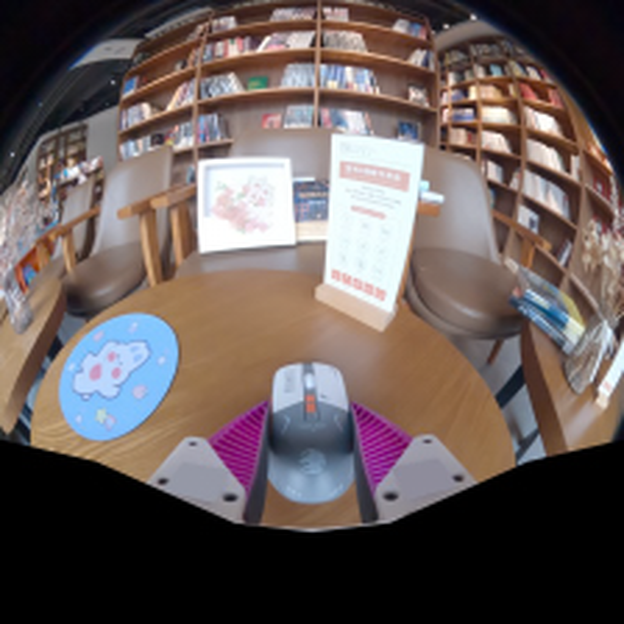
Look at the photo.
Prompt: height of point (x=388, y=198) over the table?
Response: Its height is 15.2 cm.

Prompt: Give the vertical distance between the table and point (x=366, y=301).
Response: It's 2.1 cm up.

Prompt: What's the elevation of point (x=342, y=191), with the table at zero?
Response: Its height is 14.8 cm.

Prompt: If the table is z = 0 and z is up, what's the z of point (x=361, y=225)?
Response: Its height is 11.4 cm.

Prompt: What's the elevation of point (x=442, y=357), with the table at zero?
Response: Its height is 0.0 cm.

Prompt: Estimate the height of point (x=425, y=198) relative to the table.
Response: Its height is 11.3 cm.

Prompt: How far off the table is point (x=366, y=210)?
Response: Its height is 13.2 cm.

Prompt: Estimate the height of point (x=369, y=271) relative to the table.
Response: It's 6.1 cm up.

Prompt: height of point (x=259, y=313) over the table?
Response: Its height is 0.0 cm.

